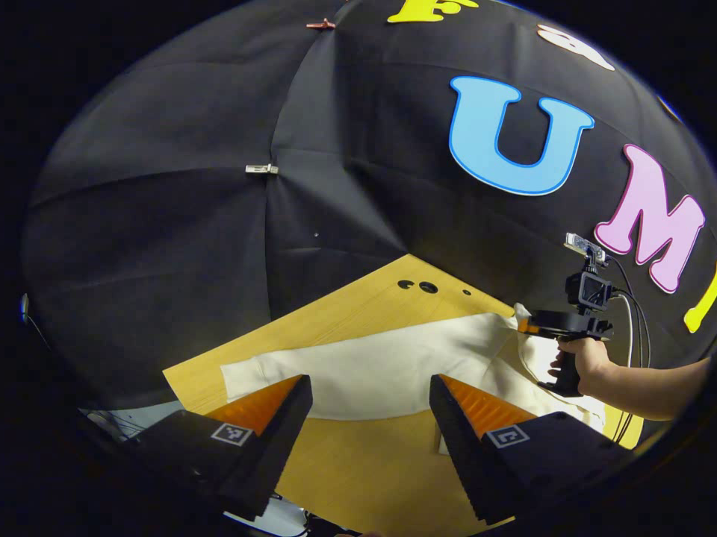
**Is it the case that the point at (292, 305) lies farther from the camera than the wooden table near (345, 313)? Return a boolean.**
True

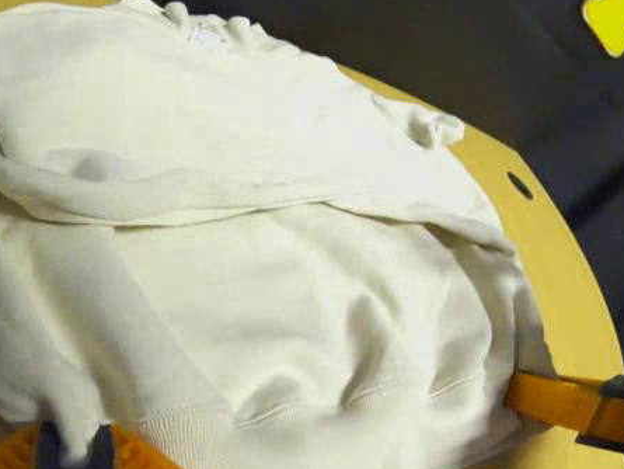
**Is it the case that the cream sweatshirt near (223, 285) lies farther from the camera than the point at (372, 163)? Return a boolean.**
False

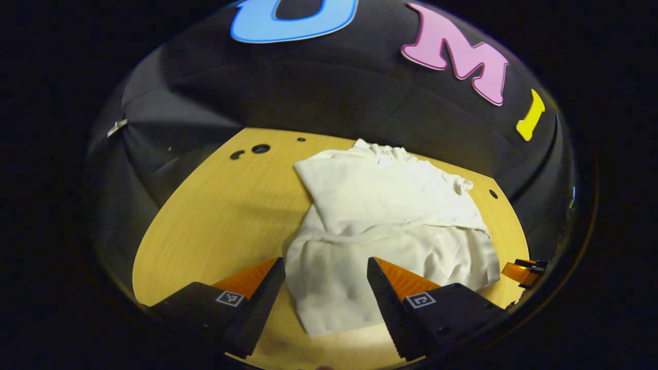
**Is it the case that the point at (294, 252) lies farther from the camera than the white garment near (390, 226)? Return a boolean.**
False

